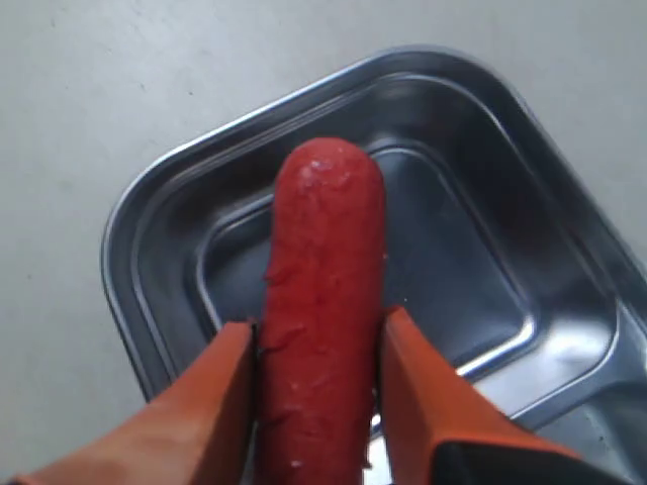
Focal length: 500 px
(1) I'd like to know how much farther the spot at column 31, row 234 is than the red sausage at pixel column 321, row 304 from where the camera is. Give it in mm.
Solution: 128 millimeters
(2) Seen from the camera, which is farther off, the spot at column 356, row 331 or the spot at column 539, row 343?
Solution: the spot at column 539, row 343
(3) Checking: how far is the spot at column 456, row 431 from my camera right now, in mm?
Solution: 70 millimeters
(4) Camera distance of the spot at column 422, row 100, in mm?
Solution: 195 millimeters
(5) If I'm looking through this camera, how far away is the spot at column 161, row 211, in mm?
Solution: 179 millimeters
